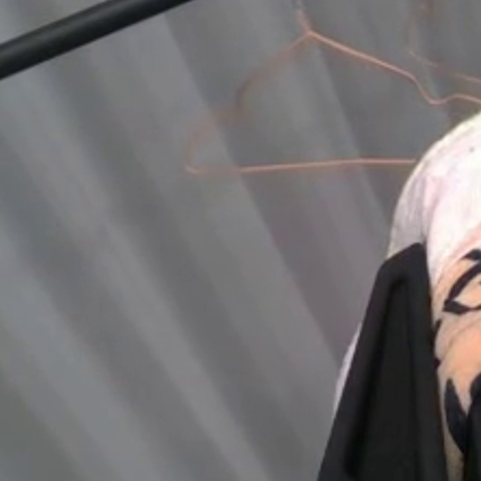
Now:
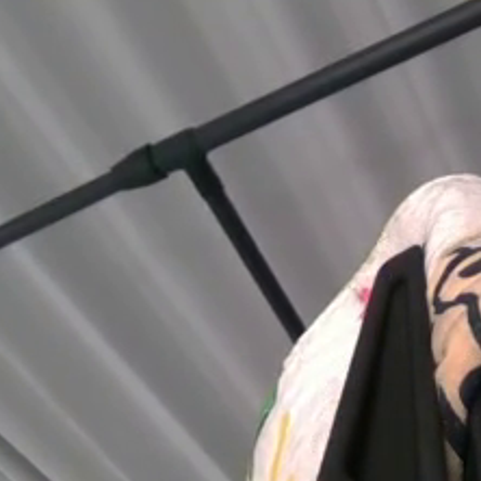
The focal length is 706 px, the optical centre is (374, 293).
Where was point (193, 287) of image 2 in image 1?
out of view
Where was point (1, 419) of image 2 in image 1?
out of view
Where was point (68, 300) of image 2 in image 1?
out of view
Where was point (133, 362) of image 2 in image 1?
out of view
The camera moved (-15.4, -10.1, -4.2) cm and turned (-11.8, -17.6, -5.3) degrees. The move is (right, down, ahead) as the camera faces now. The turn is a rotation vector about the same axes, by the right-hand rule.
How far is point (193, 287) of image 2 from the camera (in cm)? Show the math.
Match in image 1: out of view, so can't triangulate
Estimated depth ~ 143.1 cm
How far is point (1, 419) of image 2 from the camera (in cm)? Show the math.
Match in image 1: out of view, so can't triangulate
Estimated depth ~ 153.1 cm
